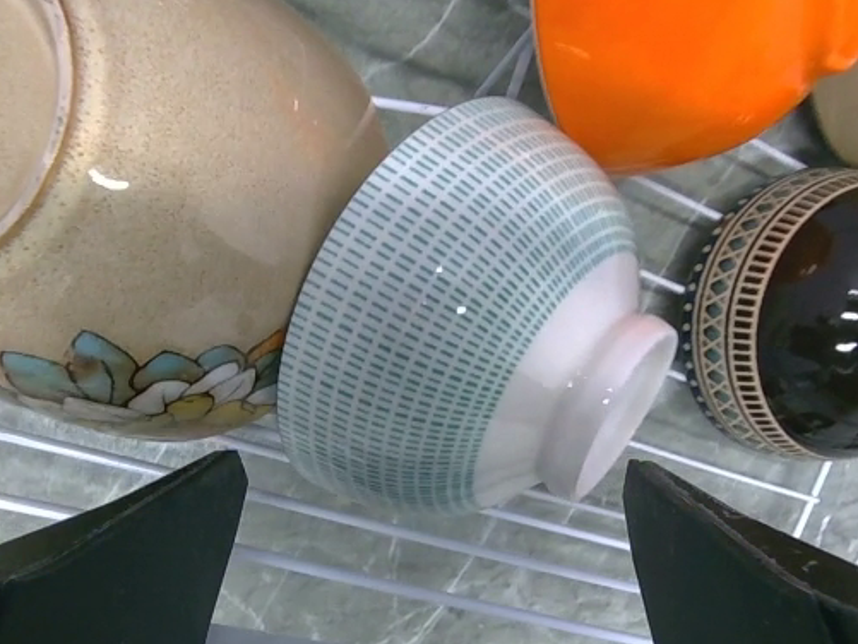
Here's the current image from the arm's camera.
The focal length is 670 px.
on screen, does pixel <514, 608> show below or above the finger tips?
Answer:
In the picture, pixel <514, 608> is below the finger tips.
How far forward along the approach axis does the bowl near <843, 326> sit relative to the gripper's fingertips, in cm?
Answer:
6.9 cm forward.
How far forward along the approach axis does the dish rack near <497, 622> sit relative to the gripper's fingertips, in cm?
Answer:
2.8 cm forward.
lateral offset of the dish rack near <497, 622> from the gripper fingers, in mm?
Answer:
Best guess: 23 mm right.
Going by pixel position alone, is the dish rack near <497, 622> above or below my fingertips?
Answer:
The dish rack near <497, 622> appears below the fingertips in the camera image.
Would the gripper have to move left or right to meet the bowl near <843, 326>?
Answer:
Right!
